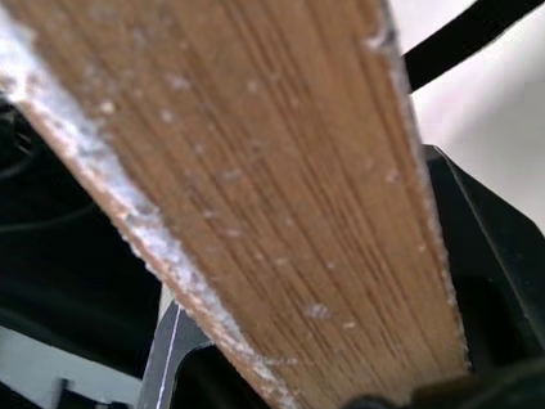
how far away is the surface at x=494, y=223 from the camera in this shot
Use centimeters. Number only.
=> 7.1
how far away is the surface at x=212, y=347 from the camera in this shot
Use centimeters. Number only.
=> 7.3
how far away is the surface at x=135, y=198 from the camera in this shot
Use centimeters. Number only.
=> 6.1
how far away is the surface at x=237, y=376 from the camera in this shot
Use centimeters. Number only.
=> 7.3
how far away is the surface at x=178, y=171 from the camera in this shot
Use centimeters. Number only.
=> 5.9
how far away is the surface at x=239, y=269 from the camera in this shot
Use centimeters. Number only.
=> 6.7
